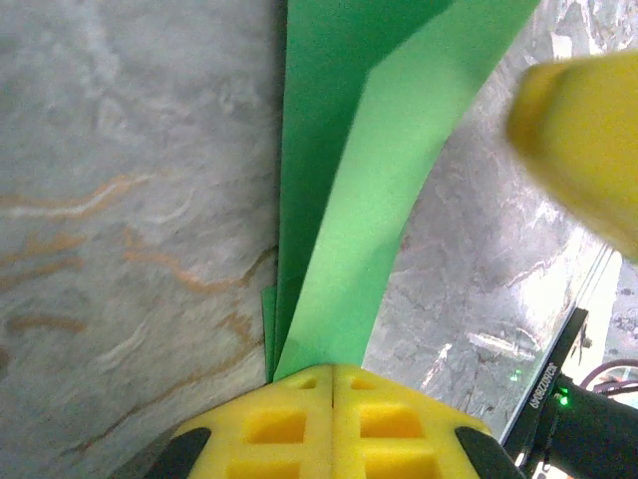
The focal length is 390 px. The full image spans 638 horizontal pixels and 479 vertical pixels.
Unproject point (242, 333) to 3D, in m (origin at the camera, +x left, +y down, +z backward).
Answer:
(0.015, 0.018, -0.074)

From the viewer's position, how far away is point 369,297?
0.094 metres

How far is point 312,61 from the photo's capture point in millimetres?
65

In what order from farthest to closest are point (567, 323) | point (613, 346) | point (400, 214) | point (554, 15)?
point (613, 346) > point (567, 323) > point (554, 15) > point (400, 214)

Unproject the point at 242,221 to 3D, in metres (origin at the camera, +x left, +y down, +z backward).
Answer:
(0.014, -0.003, -0.068)

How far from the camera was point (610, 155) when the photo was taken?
2.27 inches

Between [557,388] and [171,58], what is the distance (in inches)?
12.97

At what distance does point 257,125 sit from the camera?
0.066 m

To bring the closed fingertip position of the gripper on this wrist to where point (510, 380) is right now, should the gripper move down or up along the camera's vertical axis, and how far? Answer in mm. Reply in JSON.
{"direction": "down", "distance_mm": 48}

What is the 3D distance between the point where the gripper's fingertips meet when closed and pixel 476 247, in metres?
0.084

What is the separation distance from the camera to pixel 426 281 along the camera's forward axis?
0.123m

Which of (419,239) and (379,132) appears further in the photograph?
(419,239)

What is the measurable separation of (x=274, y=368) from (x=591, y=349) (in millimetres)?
454

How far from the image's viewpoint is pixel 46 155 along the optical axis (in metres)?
0.046

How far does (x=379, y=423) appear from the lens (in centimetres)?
7.1

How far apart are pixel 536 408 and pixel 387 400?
26.0cm

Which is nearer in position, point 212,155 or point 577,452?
point 212,155

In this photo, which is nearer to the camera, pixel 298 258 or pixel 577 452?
pixel 298 258

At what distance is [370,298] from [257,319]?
0.031 meters

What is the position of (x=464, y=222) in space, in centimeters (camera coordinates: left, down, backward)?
(-4.8, -0.6, -13.4)

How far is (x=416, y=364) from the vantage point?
131mm

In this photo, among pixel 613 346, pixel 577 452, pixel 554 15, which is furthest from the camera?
pixel 613 346

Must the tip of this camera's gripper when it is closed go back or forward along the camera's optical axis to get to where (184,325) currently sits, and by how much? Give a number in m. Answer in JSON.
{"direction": "back", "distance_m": 0.029}

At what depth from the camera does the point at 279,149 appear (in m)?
0.071

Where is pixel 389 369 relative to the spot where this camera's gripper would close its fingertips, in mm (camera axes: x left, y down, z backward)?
(-18, 4, -25)

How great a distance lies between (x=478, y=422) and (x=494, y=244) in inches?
4.31

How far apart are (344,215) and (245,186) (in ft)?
0.070
